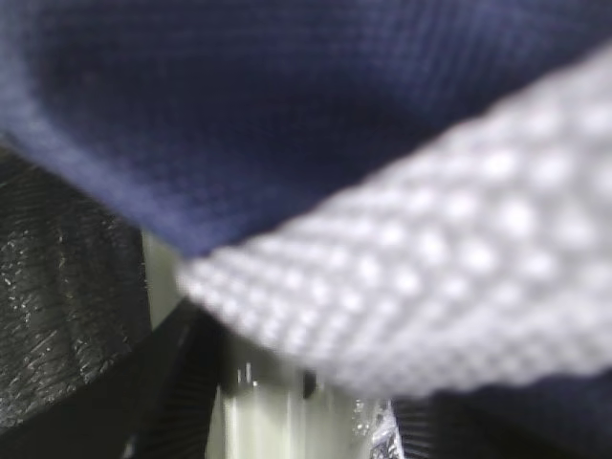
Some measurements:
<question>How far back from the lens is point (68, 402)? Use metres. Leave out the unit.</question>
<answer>0.069</answer>
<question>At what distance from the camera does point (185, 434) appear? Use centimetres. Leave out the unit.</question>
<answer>7.9</answer>
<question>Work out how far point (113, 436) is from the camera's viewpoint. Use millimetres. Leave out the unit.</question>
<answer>60</answer>
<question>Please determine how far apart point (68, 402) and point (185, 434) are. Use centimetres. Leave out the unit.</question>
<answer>2.0</answer>
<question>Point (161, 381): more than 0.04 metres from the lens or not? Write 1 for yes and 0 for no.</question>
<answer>1</answer>
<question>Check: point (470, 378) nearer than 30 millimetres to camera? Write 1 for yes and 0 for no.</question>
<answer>0</answer>
